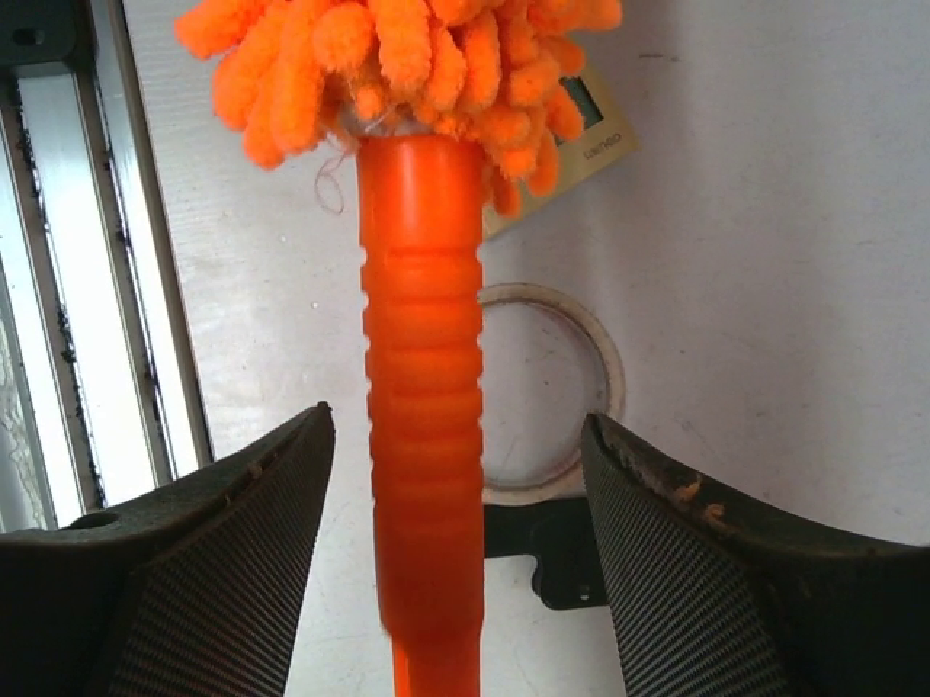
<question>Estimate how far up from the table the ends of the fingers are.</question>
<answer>9.6 cm</answer>
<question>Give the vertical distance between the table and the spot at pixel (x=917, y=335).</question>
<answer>0.0 cm</answer>
